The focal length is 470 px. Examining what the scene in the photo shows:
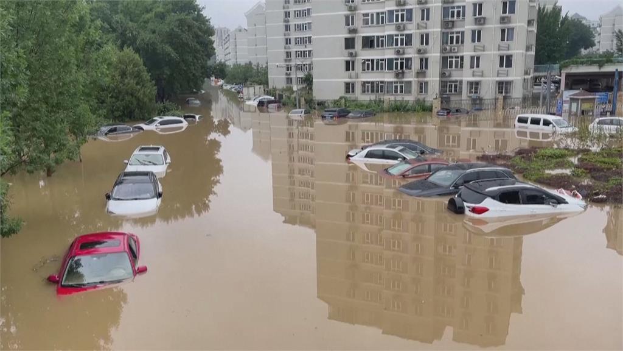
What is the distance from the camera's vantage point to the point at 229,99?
3019 inches

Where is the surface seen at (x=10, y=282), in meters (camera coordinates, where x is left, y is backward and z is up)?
(7.08, -11.13, -2.51)

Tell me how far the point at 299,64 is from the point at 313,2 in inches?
665

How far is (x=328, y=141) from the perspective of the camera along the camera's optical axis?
31.1 m

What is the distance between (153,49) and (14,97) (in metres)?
42.5

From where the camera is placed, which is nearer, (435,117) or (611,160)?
(611,160)

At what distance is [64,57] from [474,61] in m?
37.0

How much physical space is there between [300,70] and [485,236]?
5559 cm

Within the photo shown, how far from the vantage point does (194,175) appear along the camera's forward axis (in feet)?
72.8

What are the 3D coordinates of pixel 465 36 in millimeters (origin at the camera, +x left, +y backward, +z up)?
(-14263, -43906, 12851)

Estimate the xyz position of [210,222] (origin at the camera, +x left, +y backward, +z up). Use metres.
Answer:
(3.29, -15.34, -1.53)

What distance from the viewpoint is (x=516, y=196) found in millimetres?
14836

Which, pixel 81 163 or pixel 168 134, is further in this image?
pixel 168 134

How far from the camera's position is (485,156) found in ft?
77.9

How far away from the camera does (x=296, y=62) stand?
66.6 meters

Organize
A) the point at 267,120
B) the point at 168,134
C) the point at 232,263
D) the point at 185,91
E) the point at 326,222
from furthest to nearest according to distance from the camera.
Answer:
1. the point at 185,91
2. the point at 267,120
3. the point at 168,134
4. the point at 326,222
5. the point at 232,263

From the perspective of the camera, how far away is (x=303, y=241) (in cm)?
1369

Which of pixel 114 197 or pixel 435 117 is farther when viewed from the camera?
pixel 435 117

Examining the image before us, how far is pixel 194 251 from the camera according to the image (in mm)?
12828

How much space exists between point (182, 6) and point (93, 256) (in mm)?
58588

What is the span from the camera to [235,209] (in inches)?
658

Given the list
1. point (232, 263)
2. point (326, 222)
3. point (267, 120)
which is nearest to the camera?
point (232, 263)

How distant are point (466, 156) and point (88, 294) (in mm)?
19551
